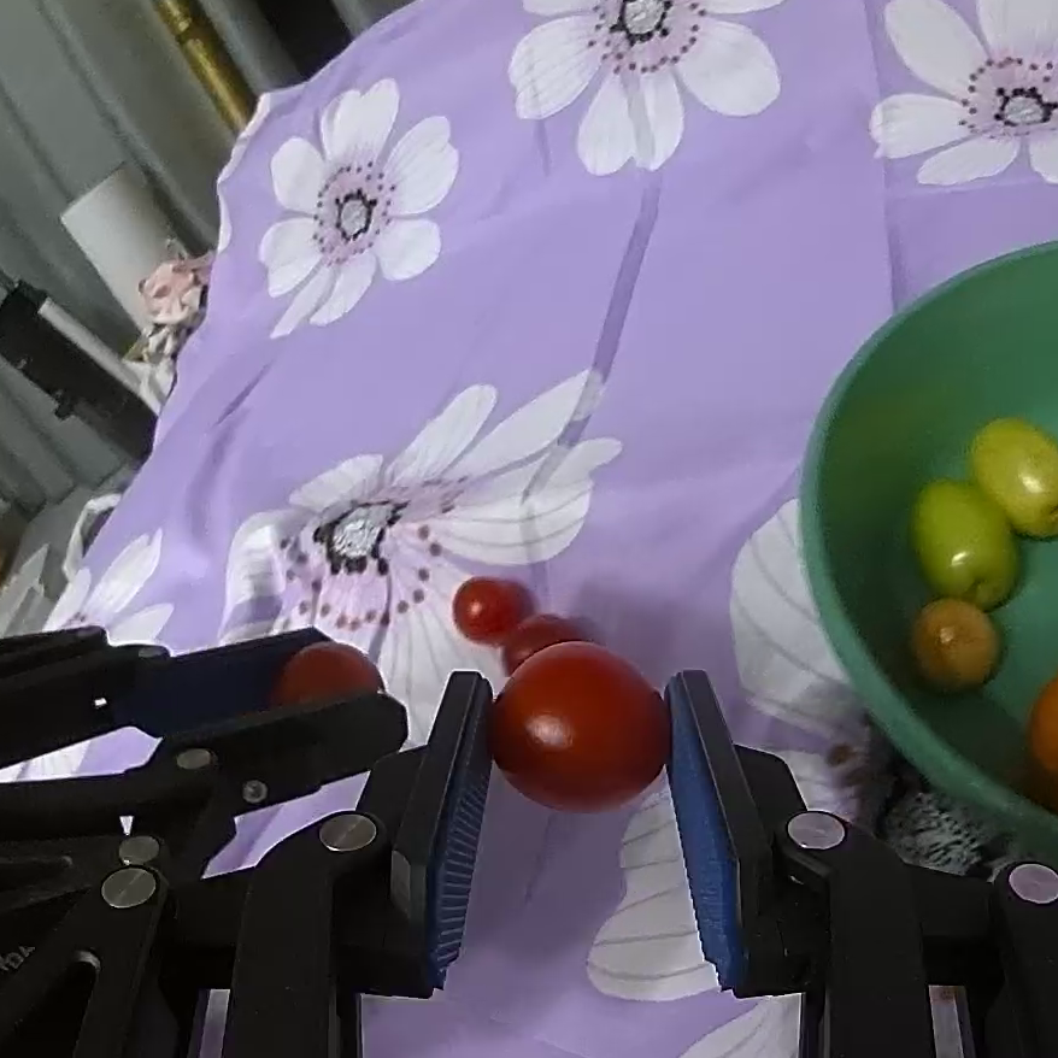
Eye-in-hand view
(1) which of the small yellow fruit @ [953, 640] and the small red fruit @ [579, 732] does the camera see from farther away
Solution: The small yellow fruit
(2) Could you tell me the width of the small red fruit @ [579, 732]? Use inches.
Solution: ~1.1 inches
